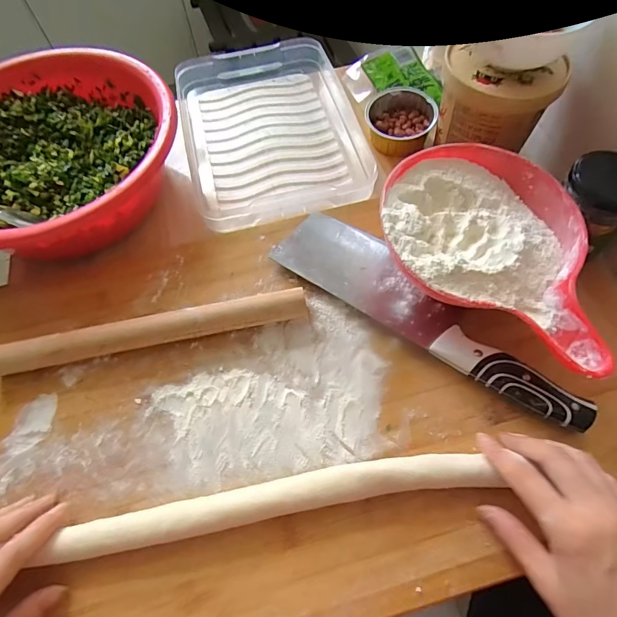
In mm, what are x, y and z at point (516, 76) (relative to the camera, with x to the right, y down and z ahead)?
(194, -217, 386)

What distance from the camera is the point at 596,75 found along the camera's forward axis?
39.6cm

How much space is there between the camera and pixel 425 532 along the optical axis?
29.3 centimetres

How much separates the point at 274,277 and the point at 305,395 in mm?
121

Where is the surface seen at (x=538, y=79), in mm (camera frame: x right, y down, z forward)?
(214, -212, 384)

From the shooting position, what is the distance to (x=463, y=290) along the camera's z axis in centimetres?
31.4

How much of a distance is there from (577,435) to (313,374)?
20.9 cm

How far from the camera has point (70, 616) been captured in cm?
28.0

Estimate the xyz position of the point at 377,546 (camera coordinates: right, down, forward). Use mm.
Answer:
(48, 167, 290)

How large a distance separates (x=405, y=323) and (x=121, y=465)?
0.256 meters

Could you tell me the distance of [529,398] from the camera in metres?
0.318

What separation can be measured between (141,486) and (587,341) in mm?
349

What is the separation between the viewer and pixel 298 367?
353 millimetres

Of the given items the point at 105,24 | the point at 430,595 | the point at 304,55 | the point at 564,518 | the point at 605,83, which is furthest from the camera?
the point at 105,24

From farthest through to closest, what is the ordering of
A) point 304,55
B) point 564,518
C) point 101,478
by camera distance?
point 304,55 → point 101,478 → point 564,518

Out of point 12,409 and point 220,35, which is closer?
point 12,409

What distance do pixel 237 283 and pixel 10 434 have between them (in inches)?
8.83

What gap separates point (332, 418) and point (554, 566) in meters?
0.167

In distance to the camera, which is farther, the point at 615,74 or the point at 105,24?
the point at 105,24

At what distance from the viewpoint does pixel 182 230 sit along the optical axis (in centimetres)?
45.0

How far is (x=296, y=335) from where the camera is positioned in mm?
369

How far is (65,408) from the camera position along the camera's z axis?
344mm

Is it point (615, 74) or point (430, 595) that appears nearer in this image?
point (430, 595)
